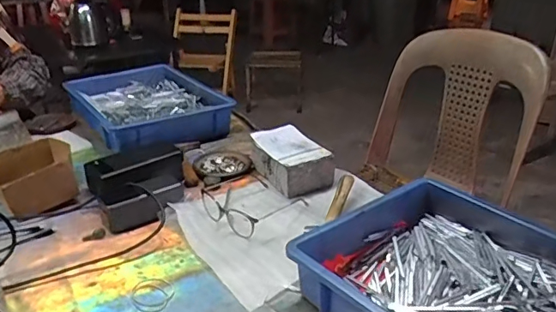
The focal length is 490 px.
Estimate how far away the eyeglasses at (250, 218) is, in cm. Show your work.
Edges: (209, 216), (303, 197)
True size ≈ 16.2 cm
Apparent size = sqrt((303 - 209)^2 + (216 - 197)^2) = 96 px
Distance from the camera = focal length * true size / apparent size = 490 * 16.2 / 96 = 82.7 cm
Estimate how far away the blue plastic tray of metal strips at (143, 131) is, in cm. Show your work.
Edges: (81, 117), (233, 99)
True size ≈ 37.3 cm
Apparent size = sqrt((233 - 81)^2 + (117 - 99)^2) = 153 px
Distance from the camera = focal length * true size / apparent size = 490 * 37.3 / 153 = 119.5 cm
